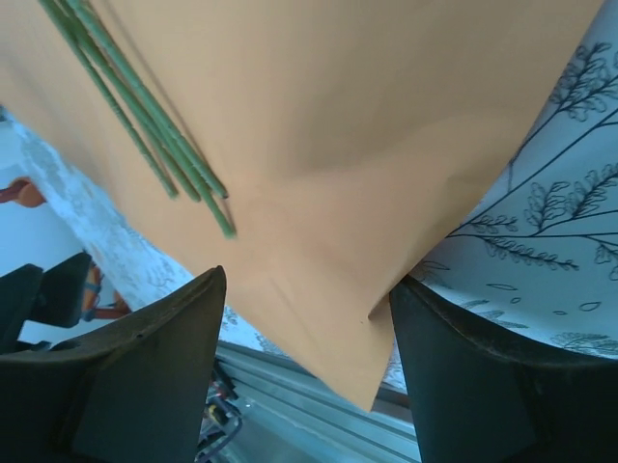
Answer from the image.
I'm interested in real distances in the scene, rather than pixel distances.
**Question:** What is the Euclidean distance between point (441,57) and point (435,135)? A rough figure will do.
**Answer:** 2 cm

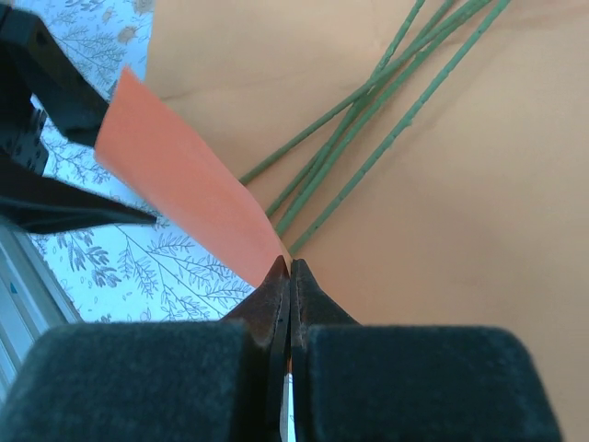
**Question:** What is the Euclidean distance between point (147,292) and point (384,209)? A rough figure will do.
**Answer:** 19 cm

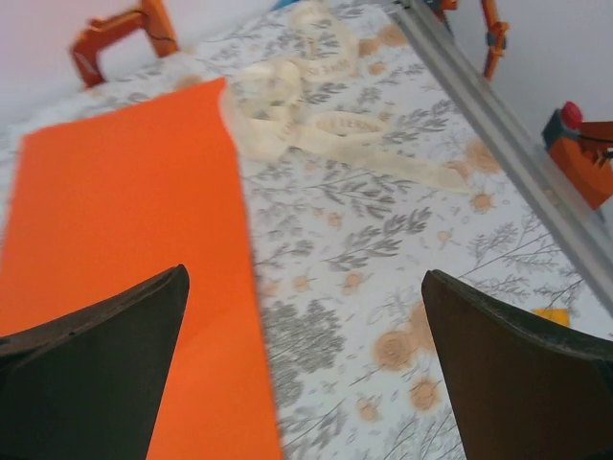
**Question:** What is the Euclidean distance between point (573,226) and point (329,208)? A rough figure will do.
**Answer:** 22 cm

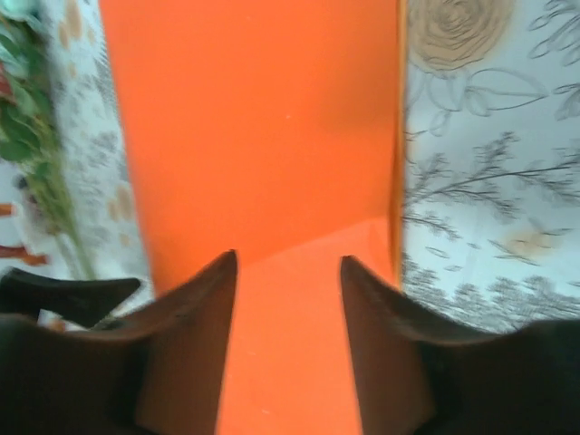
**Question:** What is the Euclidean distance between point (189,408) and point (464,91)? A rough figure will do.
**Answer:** 14 cm

